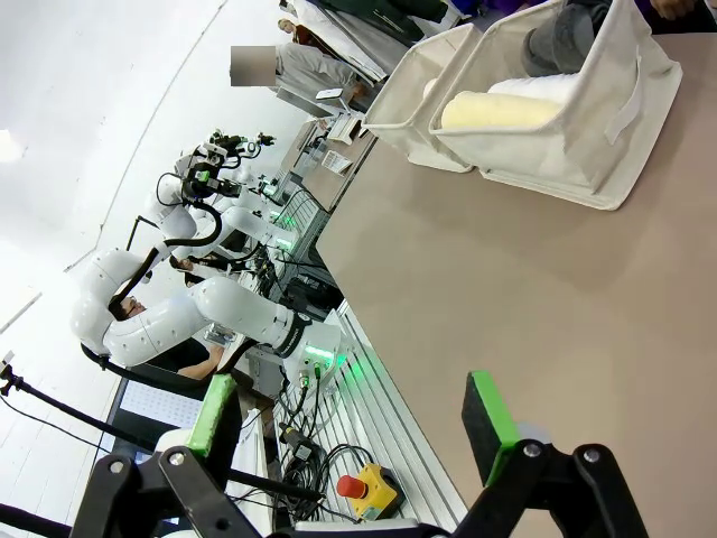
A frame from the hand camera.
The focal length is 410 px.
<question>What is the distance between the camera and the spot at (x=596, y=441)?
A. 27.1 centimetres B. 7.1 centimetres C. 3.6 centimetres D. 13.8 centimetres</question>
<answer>A</answer>
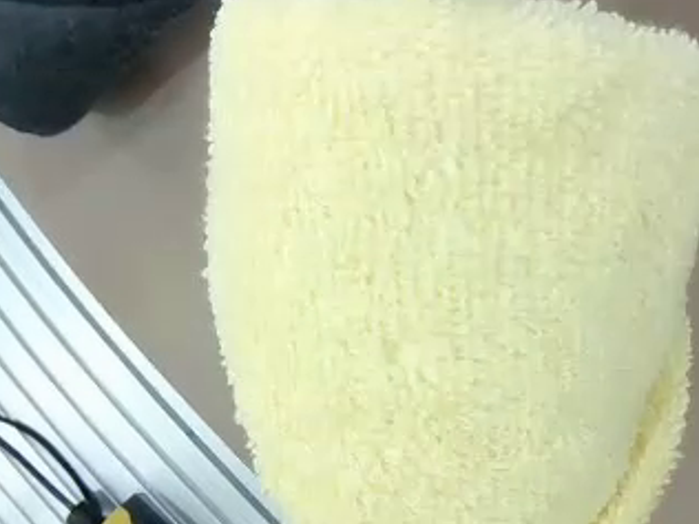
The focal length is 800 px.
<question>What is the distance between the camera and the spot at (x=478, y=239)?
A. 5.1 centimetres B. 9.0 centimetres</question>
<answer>B</answer>
